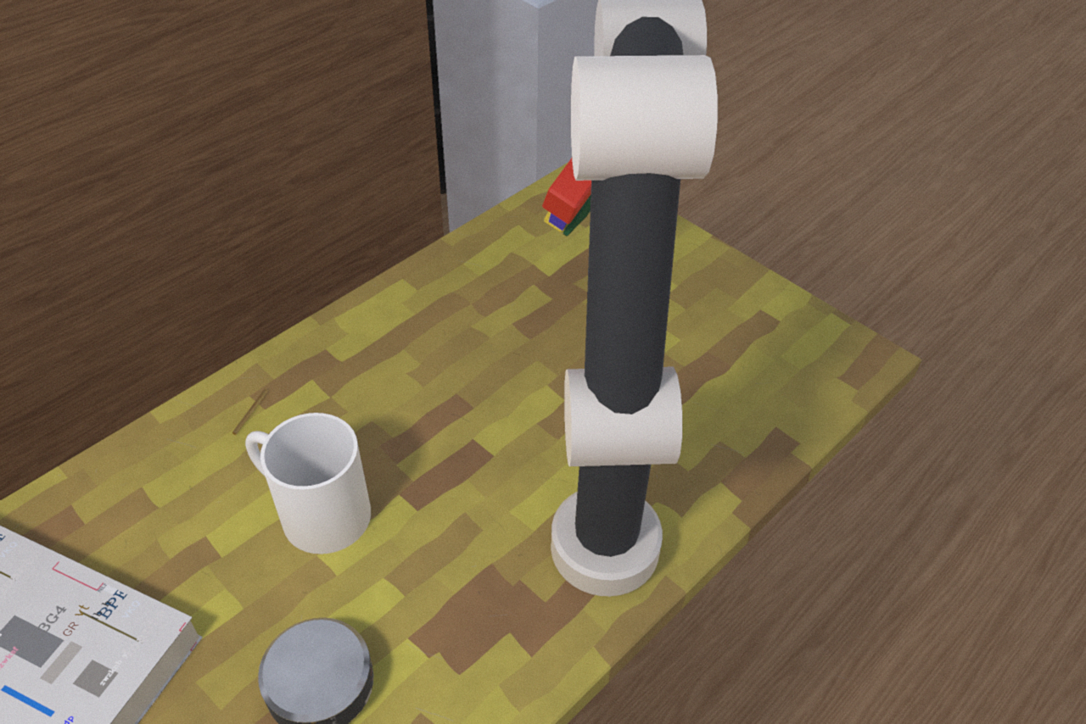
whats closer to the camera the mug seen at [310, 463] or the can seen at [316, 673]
the can
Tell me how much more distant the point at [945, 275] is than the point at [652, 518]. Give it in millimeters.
1485 mm
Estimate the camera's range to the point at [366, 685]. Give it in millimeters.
744 mm
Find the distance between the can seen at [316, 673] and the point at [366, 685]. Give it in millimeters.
39 mm
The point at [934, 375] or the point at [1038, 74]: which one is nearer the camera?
the point at [934, 375]
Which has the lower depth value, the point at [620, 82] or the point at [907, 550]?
the point at [620, 82]
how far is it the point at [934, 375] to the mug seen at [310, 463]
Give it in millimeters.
1627 mm
